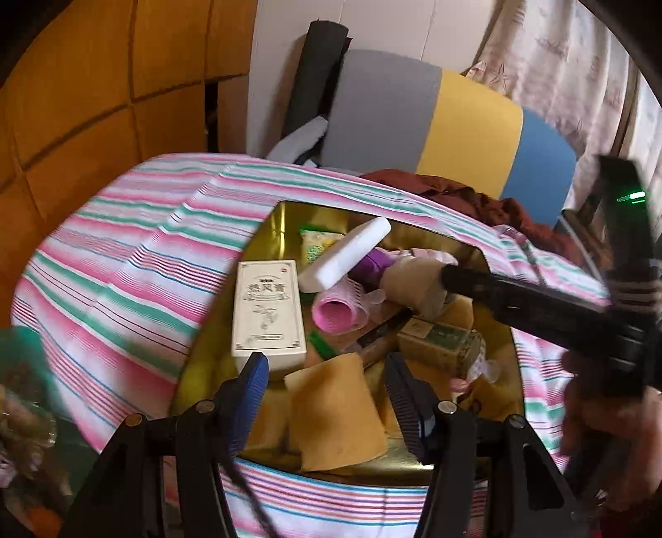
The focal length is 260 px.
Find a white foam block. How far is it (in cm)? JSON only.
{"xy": [346, 259], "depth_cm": 21.3}
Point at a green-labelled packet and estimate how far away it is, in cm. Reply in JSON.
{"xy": [441, 337], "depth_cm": 19.5}
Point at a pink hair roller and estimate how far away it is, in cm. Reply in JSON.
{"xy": [341, 308], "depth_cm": 21.1}
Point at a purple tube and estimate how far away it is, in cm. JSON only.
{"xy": [372, 265], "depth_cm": 25.7}
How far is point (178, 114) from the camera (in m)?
0.63
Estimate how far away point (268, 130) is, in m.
1.17
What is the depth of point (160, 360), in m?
0.20
